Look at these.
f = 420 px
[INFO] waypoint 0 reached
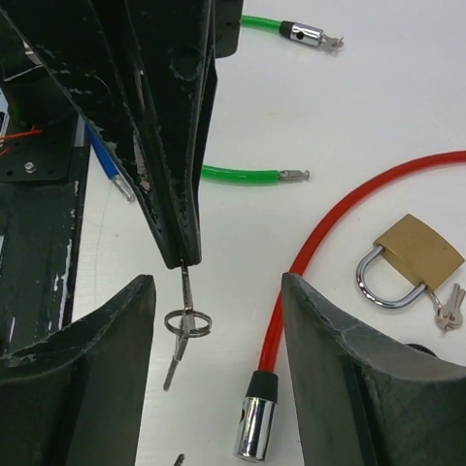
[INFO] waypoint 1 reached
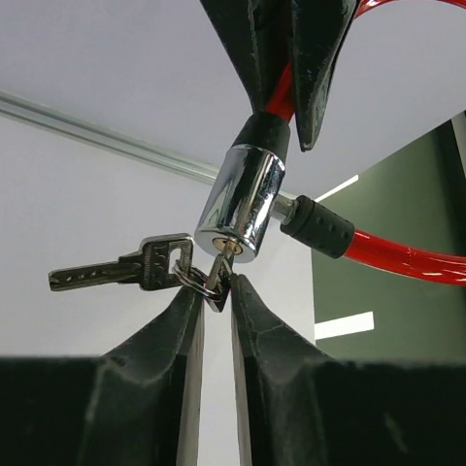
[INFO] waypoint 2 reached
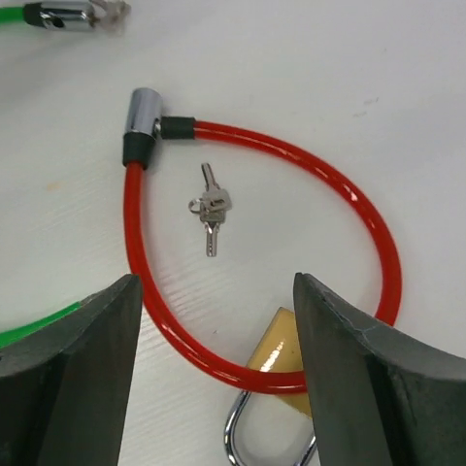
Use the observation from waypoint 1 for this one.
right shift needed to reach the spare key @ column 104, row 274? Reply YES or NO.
NO.
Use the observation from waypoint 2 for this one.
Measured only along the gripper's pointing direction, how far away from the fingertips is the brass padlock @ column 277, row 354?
1.0 inches in the pointing direction.
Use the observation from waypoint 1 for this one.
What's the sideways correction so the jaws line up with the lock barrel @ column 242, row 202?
Estimate: 0.4 inches right.
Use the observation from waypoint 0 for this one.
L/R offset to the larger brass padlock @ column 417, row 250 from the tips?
7.1 inches right or so.
